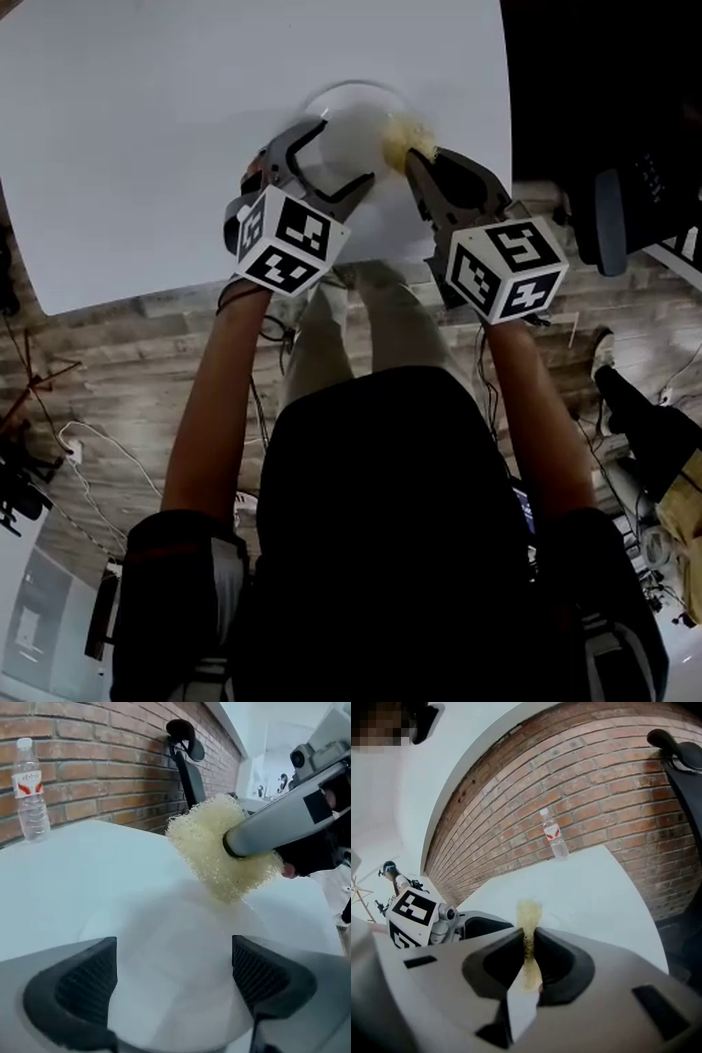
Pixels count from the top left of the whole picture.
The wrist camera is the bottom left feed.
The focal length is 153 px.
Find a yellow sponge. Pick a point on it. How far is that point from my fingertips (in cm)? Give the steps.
Where the fingertips would meet: at (187, 934), depth ~ 11.0 cm
Yellow sponge: at (220, 849), depth ~ 11.5 cm
Ahead = object depth - fingertip depth = 11.5 - 11.0 = 0.5 cm
Right of the fingertips ~ 2.5 cm
Down from the fingertips ~ -6.5 cm
Straight-line distance = sqrt(ahead**2 + right**2 + down**2) = sqrt(0.5**2 + 2.5**2 + (-6.5)**2) = 7.0 cm
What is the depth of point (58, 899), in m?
0.151
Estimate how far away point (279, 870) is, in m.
0.119
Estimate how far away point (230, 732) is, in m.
1.174
